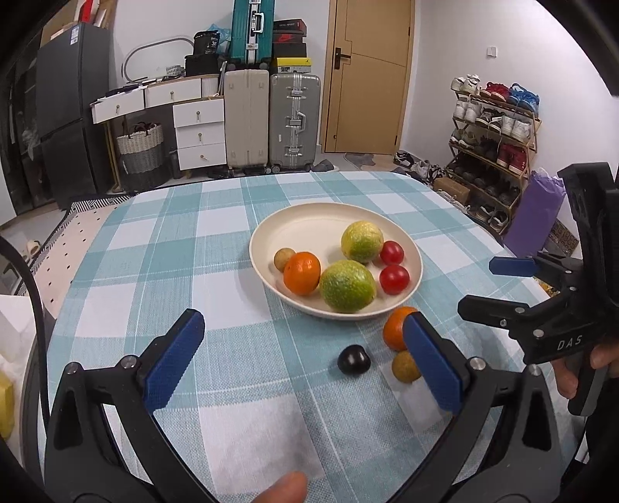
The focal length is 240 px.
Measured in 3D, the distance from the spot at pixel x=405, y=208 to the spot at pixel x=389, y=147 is 232.9 cm.
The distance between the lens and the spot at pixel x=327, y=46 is 156.5 cm.
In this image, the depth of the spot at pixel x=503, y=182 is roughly 118.9 cm.
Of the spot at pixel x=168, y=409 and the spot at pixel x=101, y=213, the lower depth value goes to the spot at pixel x=168, y=409.
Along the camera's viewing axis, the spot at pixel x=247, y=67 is 123.1 cm out.
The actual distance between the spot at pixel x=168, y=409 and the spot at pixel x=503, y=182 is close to 193.0 cm.
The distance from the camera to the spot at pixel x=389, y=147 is 237.4 cm.
